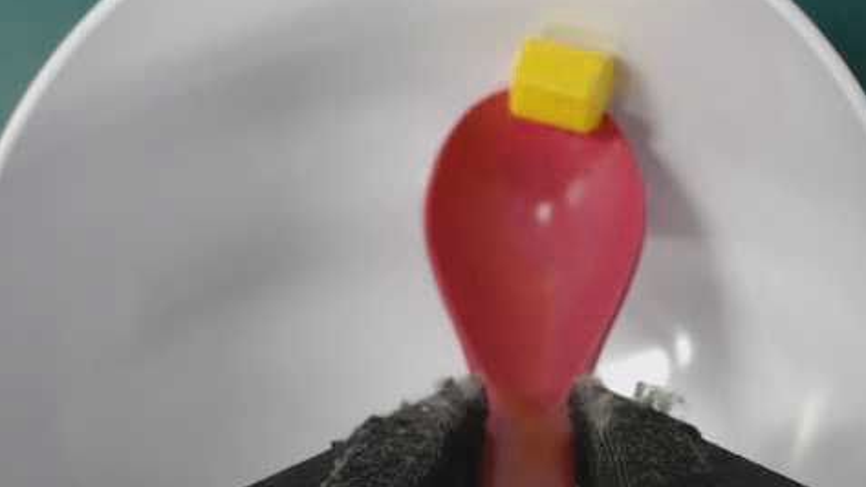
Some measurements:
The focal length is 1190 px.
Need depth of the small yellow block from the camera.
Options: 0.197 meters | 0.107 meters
0.197 meters
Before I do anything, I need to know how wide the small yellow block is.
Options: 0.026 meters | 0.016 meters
0.016 meters
